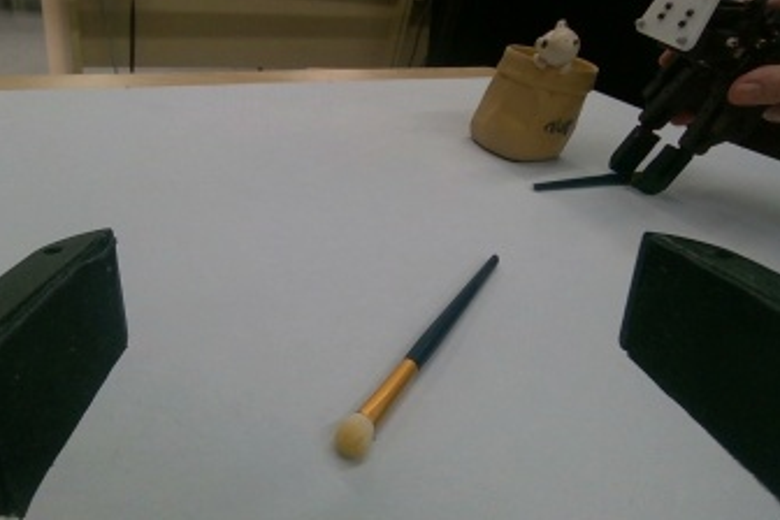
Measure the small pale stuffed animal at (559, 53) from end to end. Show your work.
Real size ~ 3.2 cm
Edges: (543, 34), (570, 66)
Size in the image = sqrt((570 - 543)**2 + (66 - 34)**2) = 42 px
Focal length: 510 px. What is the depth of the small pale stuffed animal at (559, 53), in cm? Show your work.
Distance from the camera = focal length * real size / size in the image = 510 * 3.2 / 42 = 38.9 cm
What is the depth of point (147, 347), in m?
0.186
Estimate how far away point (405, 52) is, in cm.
200.0
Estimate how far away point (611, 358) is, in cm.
22.6
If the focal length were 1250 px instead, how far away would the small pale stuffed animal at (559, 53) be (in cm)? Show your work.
Distance from the camera = focal length * real size / size in the image = 1250 * 3.2 / 42 = 95.2 cm
